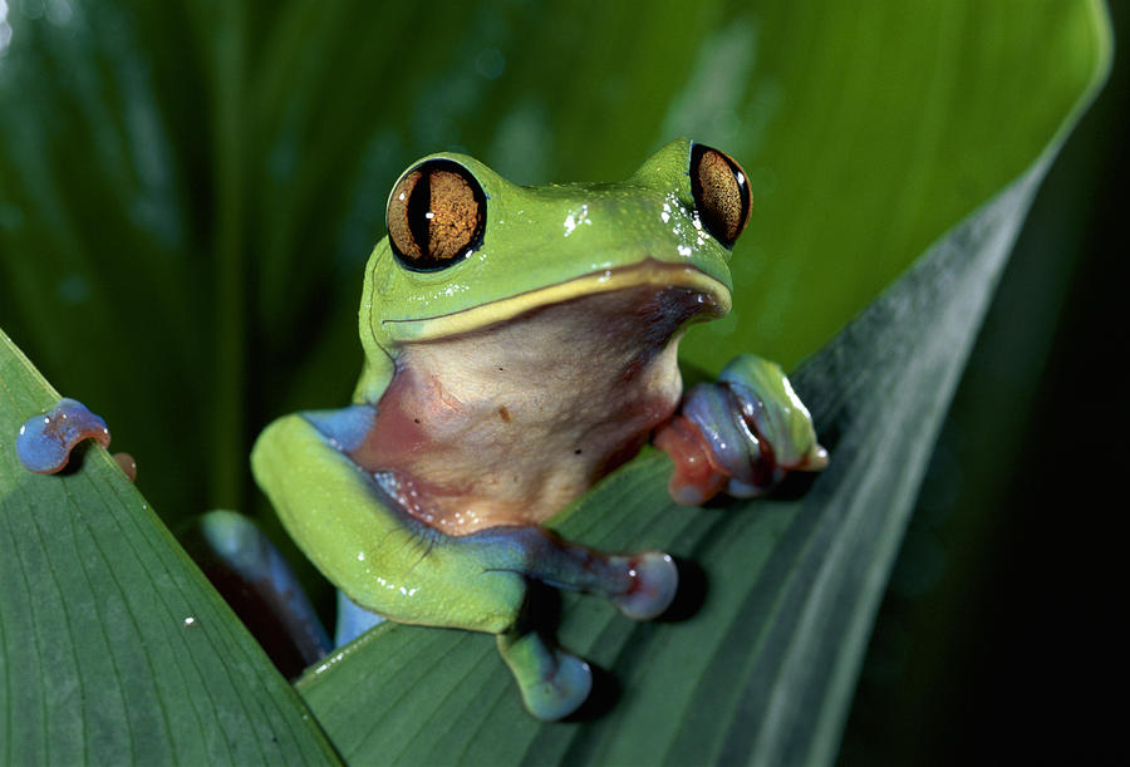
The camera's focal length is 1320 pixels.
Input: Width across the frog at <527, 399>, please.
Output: 1 in
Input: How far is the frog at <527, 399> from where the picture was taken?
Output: 3 in
